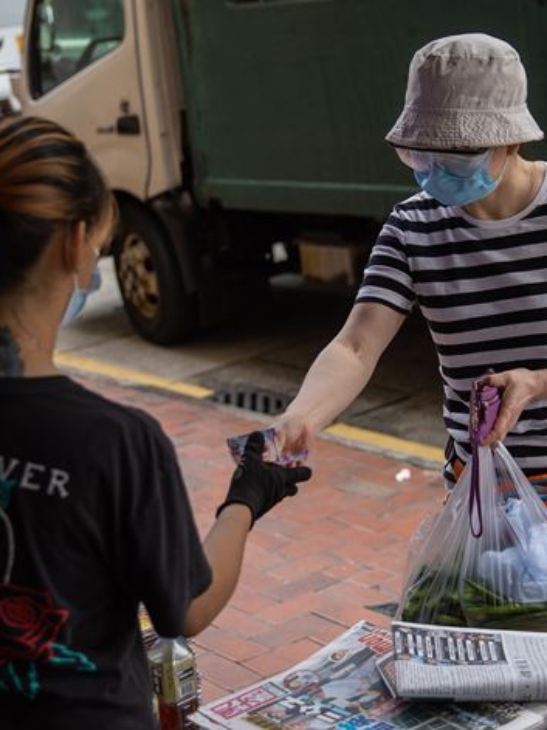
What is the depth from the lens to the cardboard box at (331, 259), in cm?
777.7
